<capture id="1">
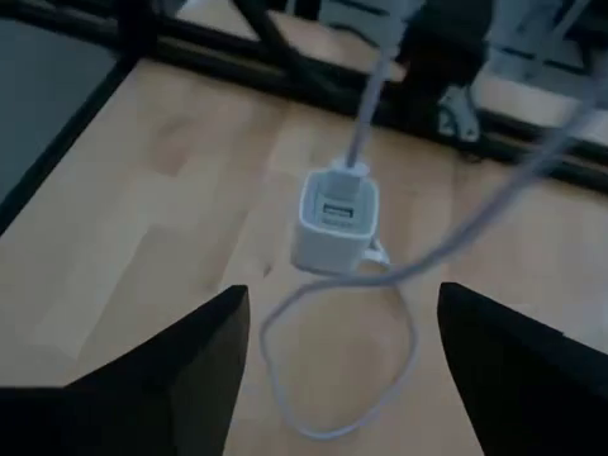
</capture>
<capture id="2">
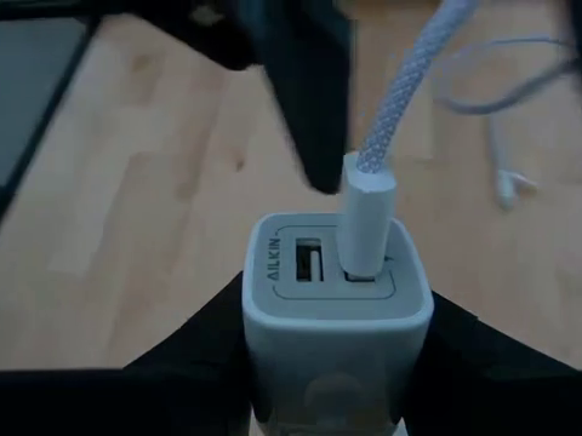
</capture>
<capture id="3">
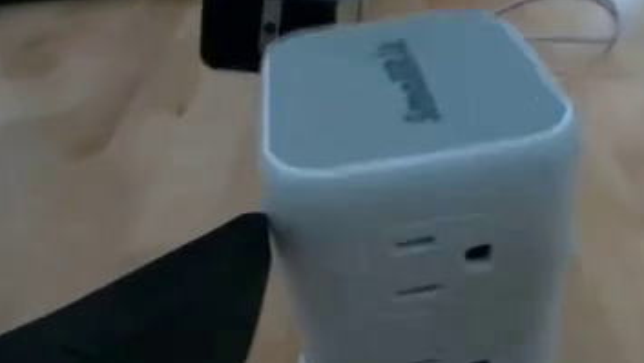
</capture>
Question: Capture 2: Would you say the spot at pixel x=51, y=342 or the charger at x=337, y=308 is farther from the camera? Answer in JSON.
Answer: {"answer": "spot at pixel x=51, y=342"}

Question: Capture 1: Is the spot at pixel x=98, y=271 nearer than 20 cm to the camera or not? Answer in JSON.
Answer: {"answer": false}

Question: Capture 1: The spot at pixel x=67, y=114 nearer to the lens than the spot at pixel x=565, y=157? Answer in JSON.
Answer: {"answer": true}

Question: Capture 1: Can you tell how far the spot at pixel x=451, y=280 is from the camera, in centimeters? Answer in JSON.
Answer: {"answer_cm": 41.5}

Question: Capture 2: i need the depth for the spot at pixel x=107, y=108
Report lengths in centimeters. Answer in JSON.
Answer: {"answer_cm": 44.3}

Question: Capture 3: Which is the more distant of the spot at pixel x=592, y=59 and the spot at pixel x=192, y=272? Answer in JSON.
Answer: {"answer": "spot at pixel x=592, y=59"}

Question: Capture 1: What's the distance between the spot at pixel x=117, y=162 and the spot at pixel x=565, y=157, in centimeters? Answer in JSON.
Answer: {"answer_cm": 54.1}

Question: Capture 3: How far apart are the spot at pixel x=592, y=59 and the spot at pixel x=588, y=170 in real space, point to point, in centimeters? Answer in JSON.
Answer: {"answer_cm": 12.9}

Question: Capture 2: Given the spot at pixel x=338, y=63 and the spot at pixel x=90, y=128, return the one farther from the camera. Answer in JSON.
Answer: {"answer": "spot at pixel x=90, y=128"}

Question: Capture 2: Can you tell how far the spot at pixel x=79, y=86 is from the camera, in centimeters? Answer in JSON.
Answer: {"answer_cm": 46.8}

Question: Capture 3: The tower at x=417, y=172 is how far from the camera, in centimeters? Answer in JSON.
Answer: {"answer_cm": 9.0}

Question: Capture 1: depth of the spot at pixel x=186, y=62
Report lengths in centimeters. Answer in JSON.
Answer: {"answer_cm": 50.7}

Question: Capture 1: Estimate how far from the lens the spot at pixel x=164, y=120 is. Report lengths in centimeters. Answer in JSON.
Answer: {"answer_cm": 46.3}

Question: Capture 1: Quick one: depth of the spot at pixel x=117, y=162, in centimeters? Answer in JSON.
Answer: {"answer_cm": 42.4}

